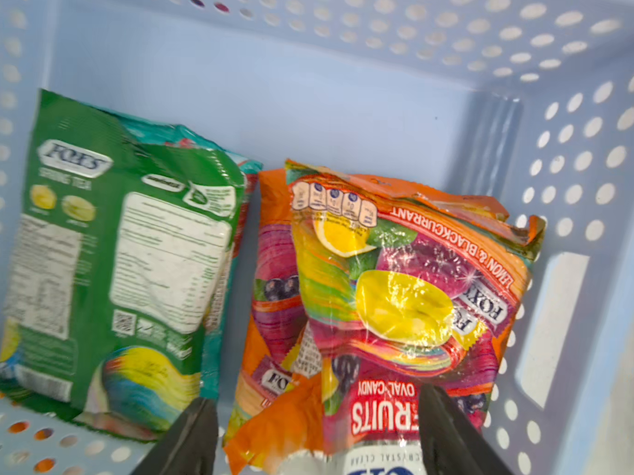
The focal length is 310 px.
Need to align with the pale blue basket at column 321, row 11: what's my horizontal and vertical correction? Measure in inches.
Right 0 inches, up 4 inches.
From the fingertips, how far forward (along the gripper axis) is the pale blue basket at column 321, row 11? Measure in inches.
5 inches.
